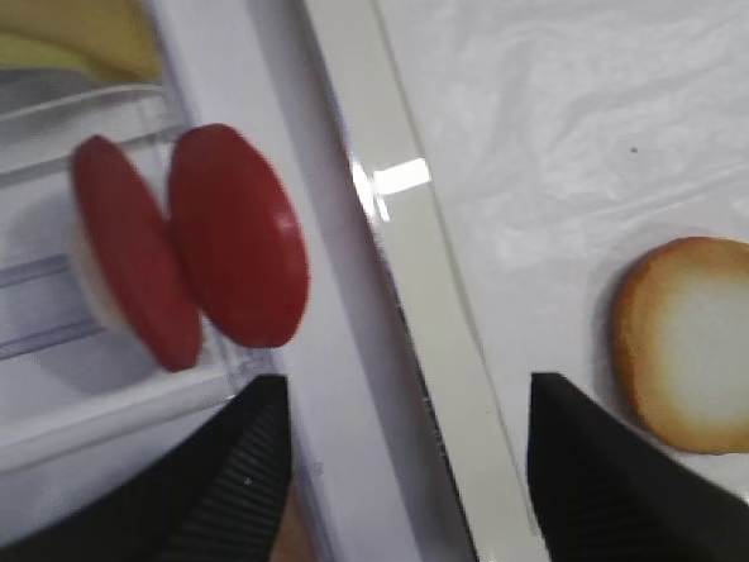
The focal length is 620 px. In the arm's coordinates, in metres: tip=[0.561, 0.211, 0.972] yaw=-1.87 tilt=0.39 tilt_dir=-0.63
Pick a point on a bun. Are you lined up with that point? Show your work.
Bun: pixel (710, 315)
Spot straight below the gripper: (360, 336)
Gap right in the picture: about 0.152 m
Gap up in the picture: about 0.008 m
Picture right, in the arm's axes = (cos(yaw), sin(yaw)) = (cos(-1.87), sin(-1.87)) = (-0.295, -0.956)
Picture up, in the arm's axes = (-sin(yaw), cos(yaw)) = (0.956, -0.295)
Move = gap right * picture right + gap up * picture up = 0.152 * (-0.295, -0.956) + 0.008 * (0.956, -0.295) = (-0.037, -0.148) m
New position = tip + move = (0.561, 0.211) + (-0.037, -0.148) = (0.524, 0.063) m
Distance to move = sqrt((-0.037)^2 + (-0.148)^2) = 0.153 m
Lined up (within 0.02 m)? 0.153 >= 0.02, so no
